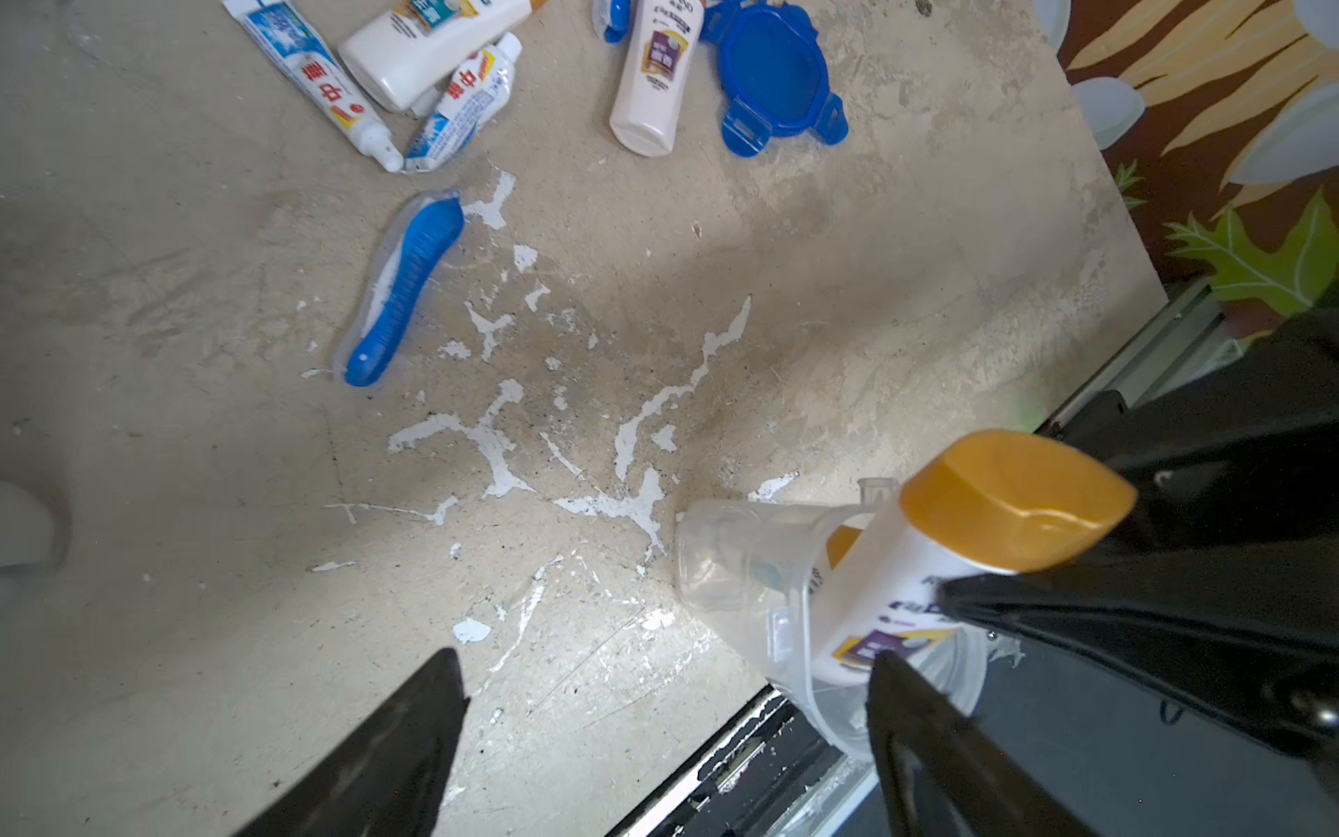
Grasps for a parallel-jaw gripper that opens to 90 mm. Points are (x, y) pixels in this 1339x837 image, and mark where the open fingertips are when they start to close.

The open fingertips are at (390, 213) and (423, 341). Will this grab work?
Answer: No

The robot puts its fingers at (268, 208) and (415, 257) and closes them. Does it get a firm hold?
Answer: No

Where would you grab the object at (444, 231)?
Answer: [[338, 238], [467, 321]]

